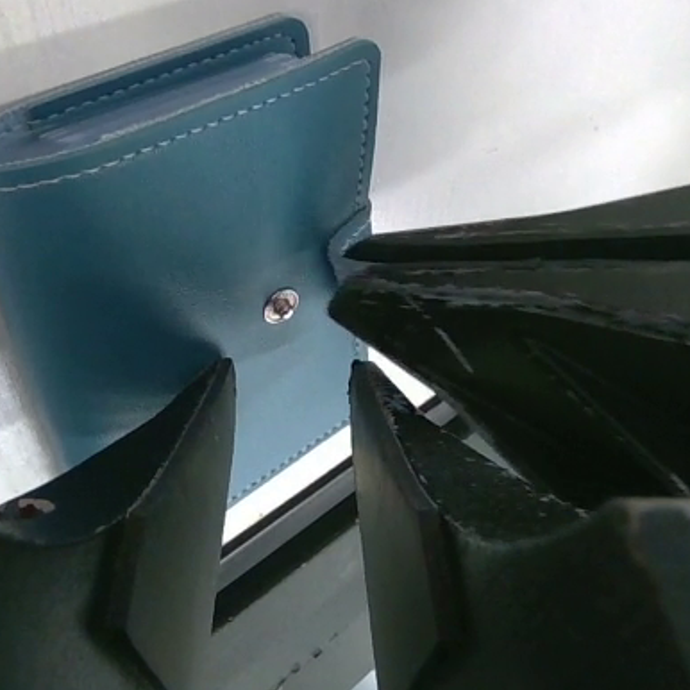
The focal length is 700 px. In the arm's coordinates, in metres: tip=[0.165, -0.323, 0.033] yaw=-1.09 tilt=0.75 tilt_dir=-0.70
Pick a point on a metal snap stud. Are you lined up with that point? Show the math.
Metal snap stud: at (281, 306)
Going straight down, the gripper lands at: (246, 357)
Gap right in the picture ≈ 0.009 m
Gap up in the picture ≈ 0.011 m
Picture right, in the arm's axes = (cos(yaw), sin(yaw)) = (cos(-1.09), sin(-1.09)) = (0.462, -0.887)
Picture up, in the arm's axes = (-sin(yaw), cos(yaw)) = (0.887, 0.462)
Move = gap right · picture right + gap up · picture up = 0.009 · (0.462, -0.887) + 0.011 · (0.887, 0.462) = (0.014, -0.003) m
New position = tip + move = (0.165, -0.323) + (0.014, -0.003) = (0.179, -0.326) m
Length of the move = √(0.014² + (-0.003)²) = 0.014 m
Lined up (within 0.02 m)? 0.014 < 0.02, so yes
